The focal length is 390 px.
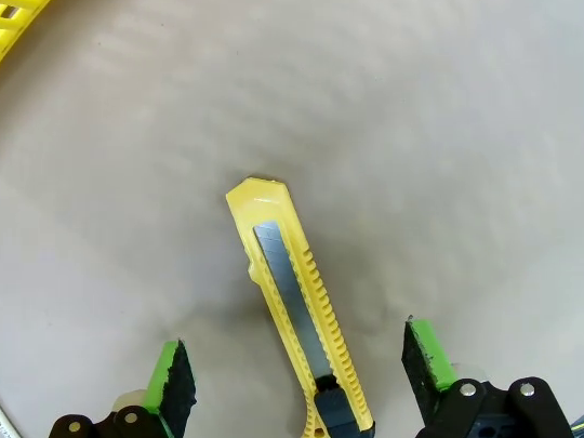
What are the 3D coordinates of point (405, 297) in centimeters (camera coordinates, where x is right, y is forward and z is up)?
(4.8, 15.8, -3.3)

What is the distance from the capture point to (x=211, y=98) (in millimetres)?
139

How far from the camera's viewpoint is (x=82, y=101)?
5.51 inches

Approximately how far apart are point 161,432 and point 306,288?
7.9 cm

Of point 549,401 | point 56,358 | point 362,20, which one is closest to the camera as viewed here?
point 549,401

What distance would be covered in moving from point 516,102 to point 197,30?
0.128 metres

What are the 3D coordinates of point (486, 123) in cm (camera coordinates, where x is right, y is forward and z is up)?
(7.7, 13.8, 3.7)

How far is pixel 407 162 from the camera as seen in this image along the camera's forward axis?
0.143m

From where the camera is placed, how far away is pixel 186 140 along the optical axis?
14.3 cm

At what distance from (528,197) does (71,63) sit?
0.655 feet

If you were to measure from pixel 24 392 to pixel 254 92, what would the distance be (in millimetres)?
219

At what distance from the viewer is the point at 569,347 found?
6.46 inches

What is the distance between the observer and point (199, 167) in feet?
0.479

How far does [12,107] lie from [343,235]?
0.517ft

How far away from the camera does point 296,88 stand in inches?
5.42

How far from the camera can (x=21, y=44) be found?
133 mm

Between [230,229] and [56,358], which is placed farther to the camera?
[56,358]

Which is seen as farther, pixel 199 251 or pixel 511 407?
pixel 199 251

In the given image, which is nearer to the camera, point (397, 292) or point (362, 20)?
point (362, 20)

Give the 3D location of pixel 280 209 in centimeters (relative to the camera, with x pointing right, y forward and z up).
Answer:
(-0.4, 14.1, 0.4)

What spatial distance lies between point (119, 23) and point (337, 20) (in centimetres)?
8.6

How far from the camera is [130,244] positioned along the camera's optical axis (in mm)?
155

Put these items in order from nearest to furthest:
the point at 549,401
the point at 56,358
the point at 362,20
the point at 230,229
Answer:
the point at 549,401 < the point at 362,20 < the point at 230,229 < the point at 56,358
